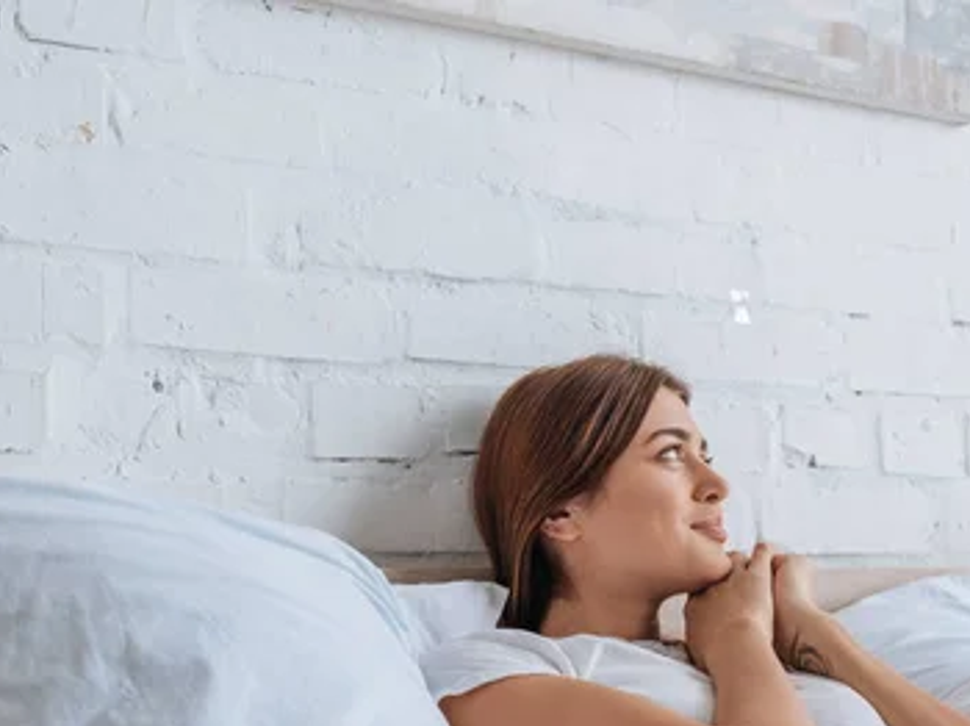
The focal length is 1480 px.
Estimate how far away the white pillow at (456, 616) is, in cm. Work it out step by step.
Edge pixels: (395, 593), (506, 593)
Actual span ≈ 9.6 cm
Span in pixels = 506 - 395 = 111 px
Depth = focal length × actual span / span in pixels = 1480 × 9.6 / 111 = 128.0 cm
